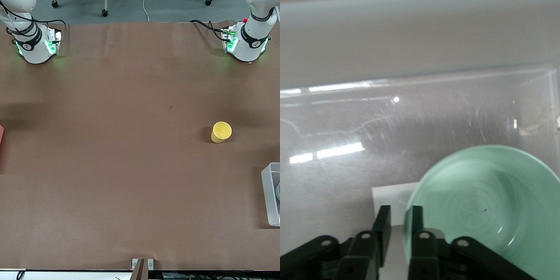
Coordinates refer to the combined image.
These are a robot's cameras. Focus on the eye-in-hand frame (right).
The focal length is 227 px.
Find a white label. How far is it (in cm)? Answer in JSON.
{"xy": [392, 195], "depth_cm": 19.7}
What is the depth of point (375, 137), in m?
0.198
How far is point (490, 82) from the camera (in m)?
0.202
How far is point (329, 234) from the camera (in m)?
0.195
